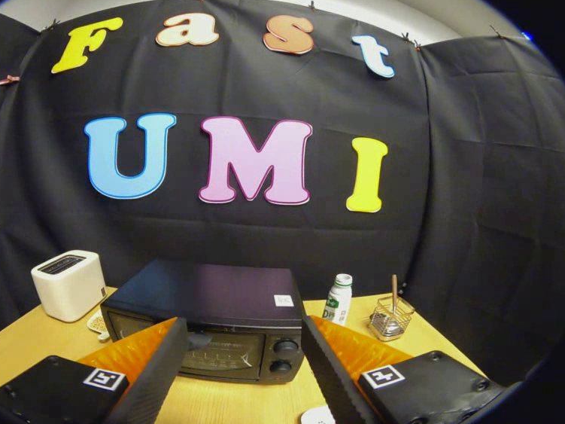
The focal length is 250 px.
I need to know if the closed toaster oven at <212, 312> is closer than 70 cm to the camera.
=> Yes.
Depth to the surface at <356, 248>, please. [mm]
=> Approximately 902 mm.
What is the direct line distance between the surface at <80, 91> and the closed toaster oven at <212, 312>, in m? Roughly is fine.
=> Approximately 0.94 m.
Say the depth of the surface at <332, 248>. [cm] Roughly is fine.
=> Approximately 87 cm.
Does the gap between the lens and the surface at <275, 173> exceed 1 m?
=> No.
